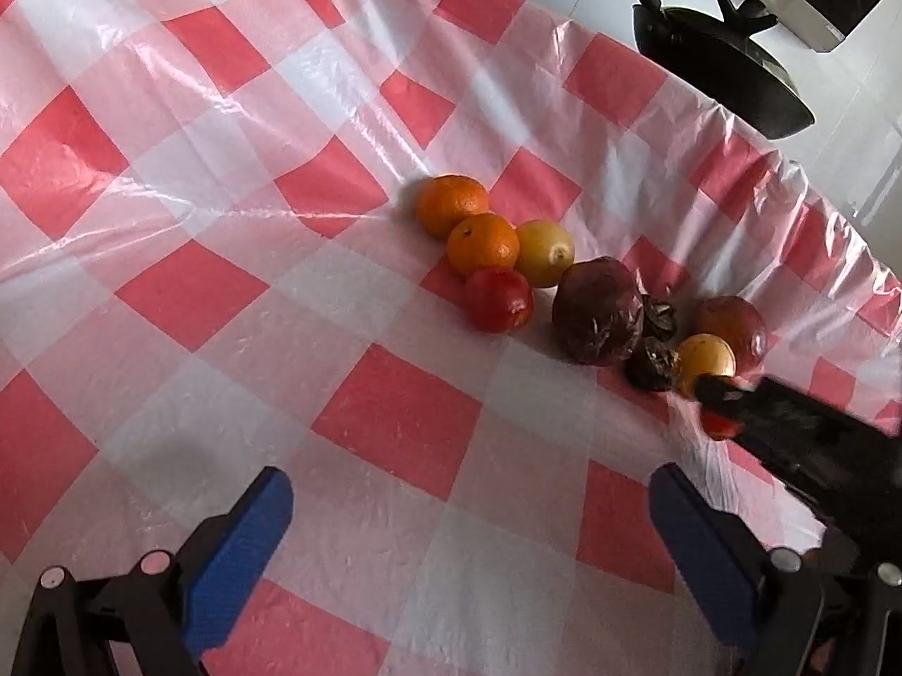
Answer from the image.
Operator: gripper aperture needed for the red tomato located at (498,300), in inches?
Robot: Roughly 1.5 in.
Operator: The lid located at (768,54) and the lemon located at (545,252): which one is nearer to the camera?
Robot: The lemon.
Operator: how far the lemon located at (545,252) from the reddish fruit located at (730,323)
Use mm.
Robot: Roughly 153 mm.
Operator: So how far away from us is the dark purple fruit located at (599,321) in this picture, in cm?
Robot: Roughly 22.2 cm.
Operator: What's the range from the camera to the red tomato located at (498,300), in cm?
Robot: Roughly 21.6 cm.
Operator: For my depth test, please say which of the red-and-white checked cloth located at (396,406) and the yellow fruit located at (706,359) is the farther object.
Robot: The yellow fruit.
